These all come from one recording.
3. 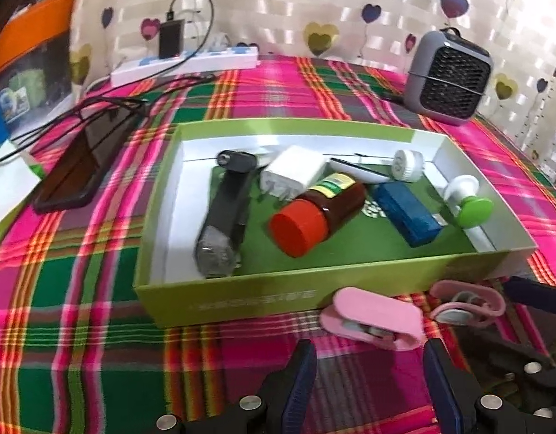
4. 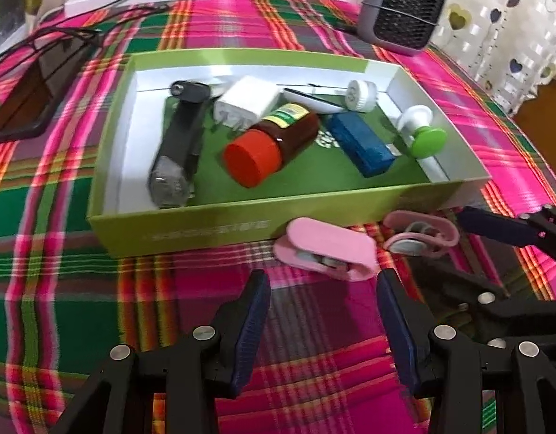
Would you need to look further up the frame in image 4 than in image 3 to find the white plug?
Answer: yes
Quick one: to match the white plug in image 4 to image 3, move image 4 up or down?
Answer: down
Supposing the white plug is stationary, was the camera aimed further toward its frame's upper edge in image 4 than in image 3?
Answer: no
